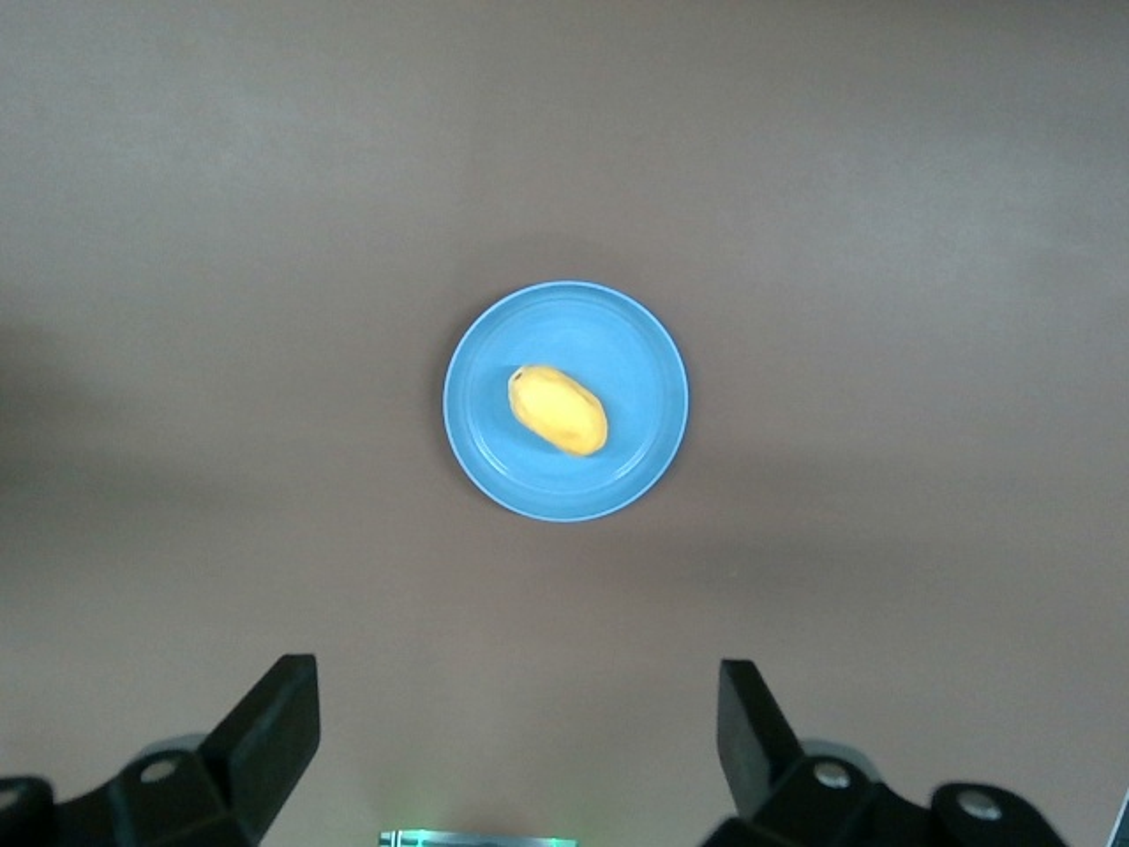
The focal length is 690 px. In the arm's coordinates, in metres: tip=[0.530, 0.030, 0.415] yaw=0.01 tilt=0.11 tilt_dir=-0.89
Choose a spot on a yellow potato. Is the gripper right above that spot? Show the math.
Yellow potato: at (551, 404)
Spot straight below the gripper: (517, 409)
Offset right in the picture ≈ 0.026 m
Offset up in the picture ≈ 0.005 m
Picture right, in the arm's axes = (cos(yaw), sin(yaw)) = (cos(0.01), sin(0.01)) = (1.000, 0.010)
Picture up, in the arm's axes = (-sin(yaw), cos(yaw)) = (-0.010, 1.000)
Move = offset right × picture right + offset up × picture up = 0.026 × (1.000, 0.010) + 0.005 × (-0.010, 1.000) = (0.026, 0.005) m
Goal = tip + move = (0.530, 0.030) + (0.026, 0.005) = (0.556, 0.035) m
Distance to move = √(0.026² + 0.005²) = 0.026 m
Lined up (within 0.02 m)? 0.026 ≥ 0.02, so no
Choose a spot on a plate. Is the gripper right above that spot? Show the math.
Plate: at (577, 327)
Spot straight below the gripper: (517, 409)
Offset right in the picture ≈ 0.052 m
Offset up in the picture ≈ 0.059 m
Picture right, in the arm's axes = (cos(yaw), sin(yaw)) = (cos(0.01), sin(0.01)) = (1.000, 0.010)
Picture up, in the arm's axes = (-sin(yaw), cos(yaw)) = (-0.010, 1.000)
Move = offset right × picture right + offset up × picture up = 0.052 × (1.000, 0.010) + 0.059 × (-0.010, 1.000) = (0.051, 0.060) m
Goal = tip + move = (0.530, 0.030) + (0.051, 0.060) = (0.581, 0.090) m
Distance to move = √(0.051² + 0.060²) = 0.079 m
Lined up (within 0.02 m)? 0.079 ≥ 0.02, so no
